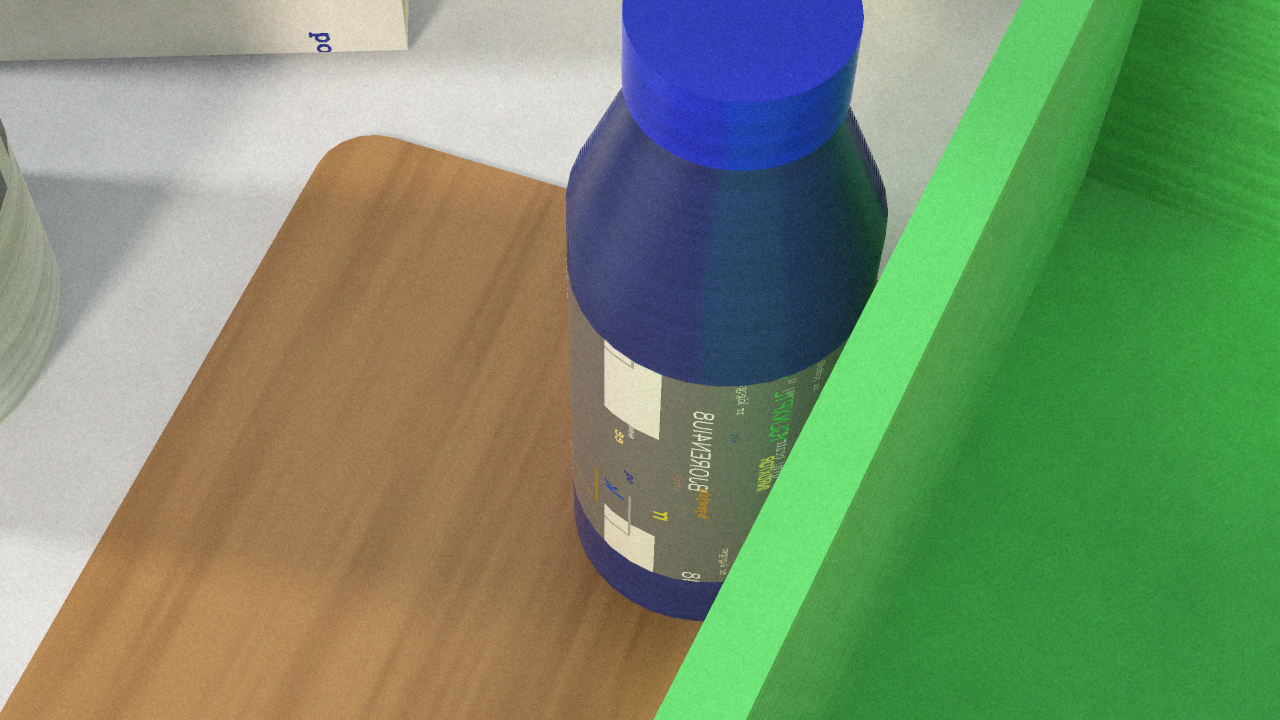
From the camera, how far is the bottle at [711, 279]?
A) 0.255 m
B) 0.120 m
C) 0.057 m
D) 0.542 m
A
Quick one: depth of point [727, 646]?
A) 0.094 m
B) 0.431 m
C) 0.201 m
C
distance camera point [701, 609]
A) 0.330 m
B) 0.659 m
A
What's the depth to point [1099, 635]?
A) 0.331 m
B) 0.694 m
A
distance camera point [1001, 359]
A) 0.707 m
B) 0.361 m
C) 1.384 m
B
